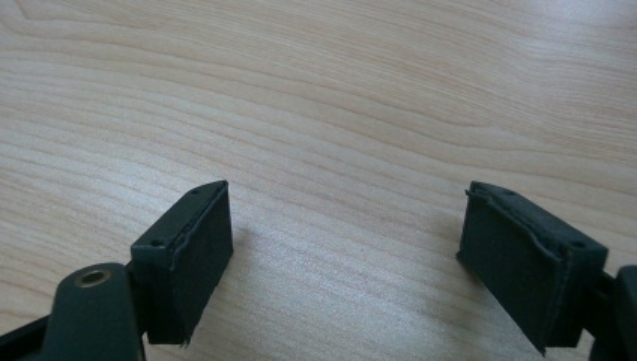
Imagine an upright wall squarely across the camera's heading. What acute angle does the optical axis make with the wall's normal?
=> 61 deg.
